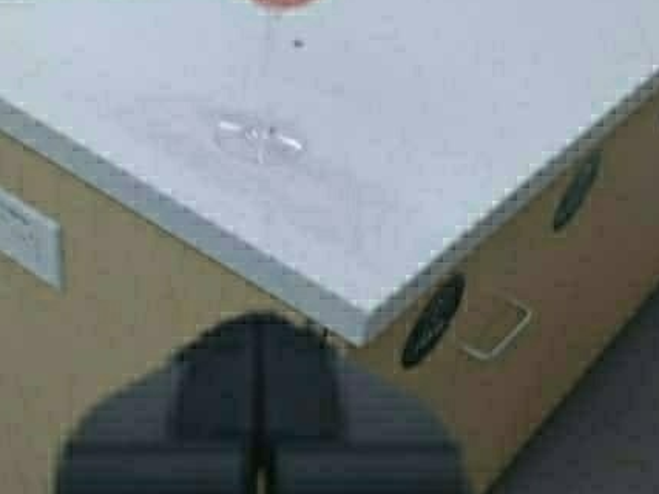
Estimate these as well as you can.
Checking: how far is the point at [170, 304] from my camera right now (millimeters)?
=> 800
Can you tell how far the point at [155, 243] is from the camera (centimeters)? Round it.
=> 77
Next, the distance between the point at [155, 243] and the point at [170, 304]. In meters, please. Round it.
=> 0.06
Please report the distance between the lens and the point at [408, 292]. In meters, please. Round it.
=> 0.67
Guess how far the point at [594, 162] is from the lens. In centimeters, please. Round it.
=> 104
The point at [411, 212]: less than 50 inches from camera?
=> Yes.
